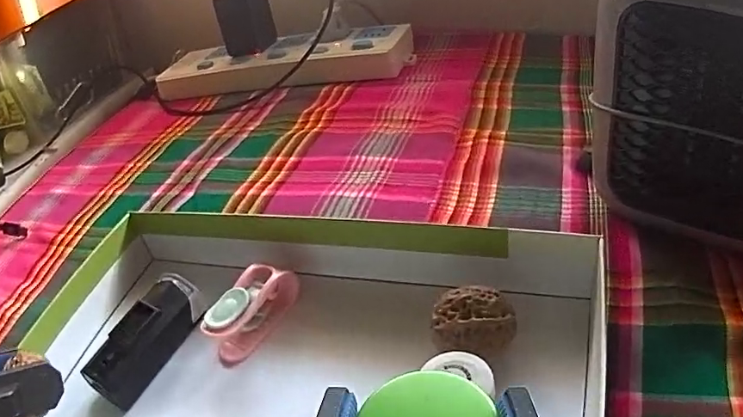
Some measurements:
A robot computes the horizontal offset from the pink clip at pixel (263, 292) to the walnut in image pixels, with x increasing rightward. Is that offset positive or negative?
positive
Answer false or true: the walnut is to the left of the pink clip.
false
